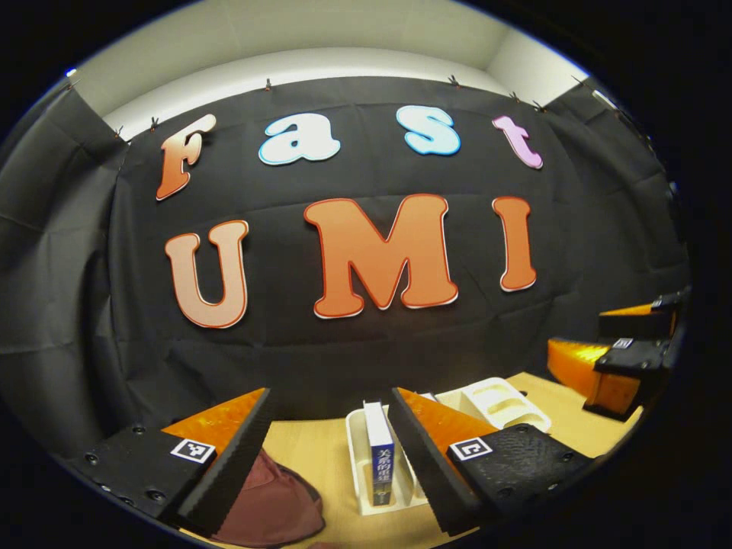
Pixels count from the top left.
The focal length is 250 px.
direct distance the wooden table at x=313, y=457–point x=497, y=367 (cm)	66.0
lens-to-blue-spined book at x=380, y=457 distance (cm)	24.4
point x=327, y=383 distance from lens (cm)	62.0
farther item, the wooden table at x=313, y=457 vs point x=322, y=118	point x=322, y=118
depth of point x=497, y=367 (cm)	70.5
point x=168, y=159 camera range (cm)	56.1
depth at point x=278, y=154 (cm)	58.9
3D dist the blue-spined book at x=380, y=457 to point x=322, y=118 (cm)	92.9
